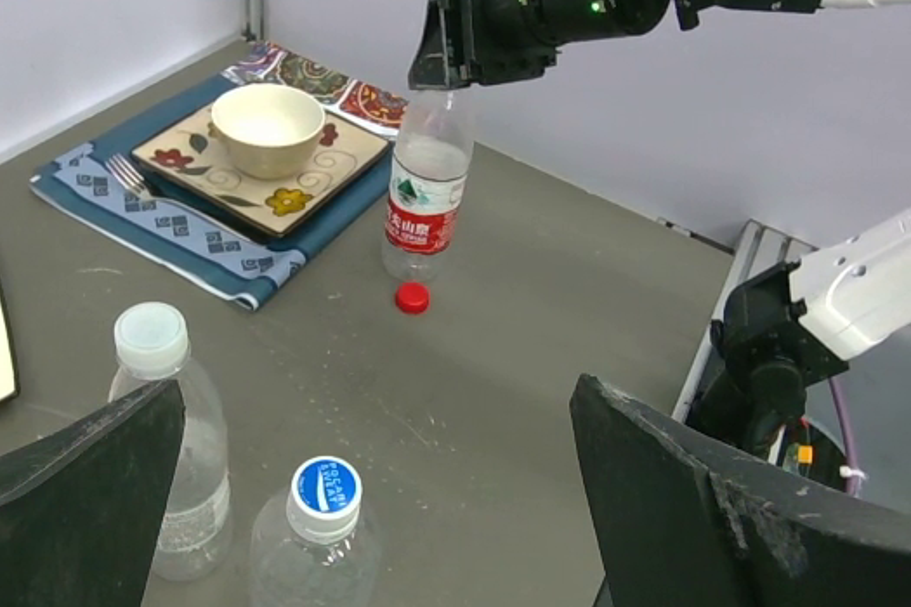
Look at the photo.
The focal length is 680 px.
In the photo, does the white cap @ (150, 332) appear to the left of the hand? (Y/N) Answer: Y
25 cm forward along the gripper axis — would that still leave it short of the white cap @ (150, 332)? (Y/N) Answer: N
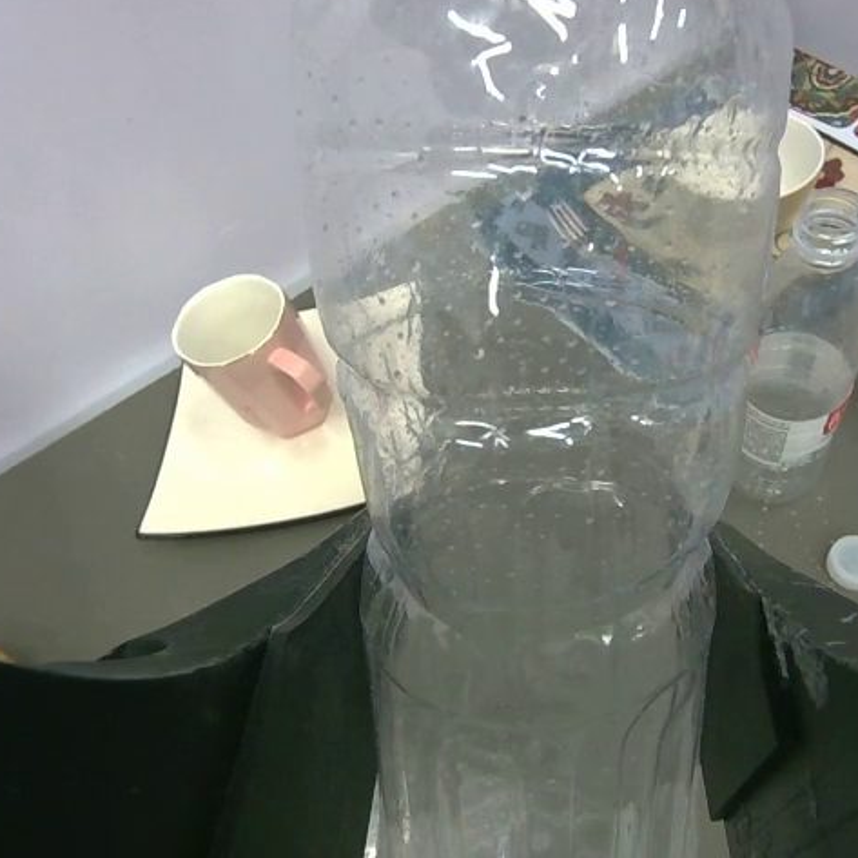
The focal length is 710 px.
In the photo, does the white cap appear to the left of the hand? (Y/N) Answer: N
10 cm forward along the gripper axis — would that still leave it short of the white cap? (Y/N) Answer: Y
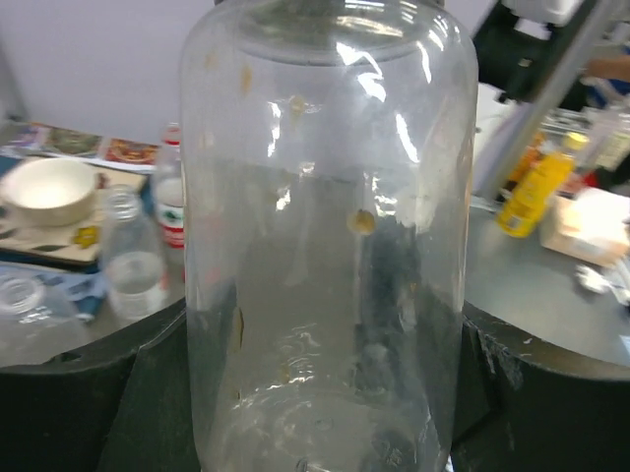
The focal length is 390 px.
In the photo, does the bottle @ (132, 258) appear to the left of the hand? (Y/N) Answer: Y
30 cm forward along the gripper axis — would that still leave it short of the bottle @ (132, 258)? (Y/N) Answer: N
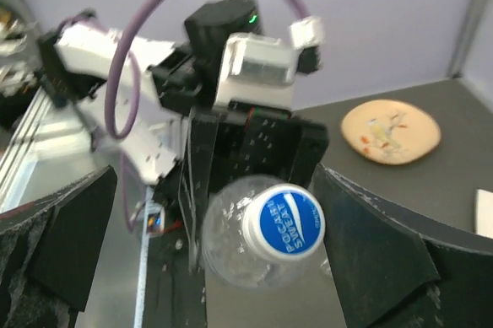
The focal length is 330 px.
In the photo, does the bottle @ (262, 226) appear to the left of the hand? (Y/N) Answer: N
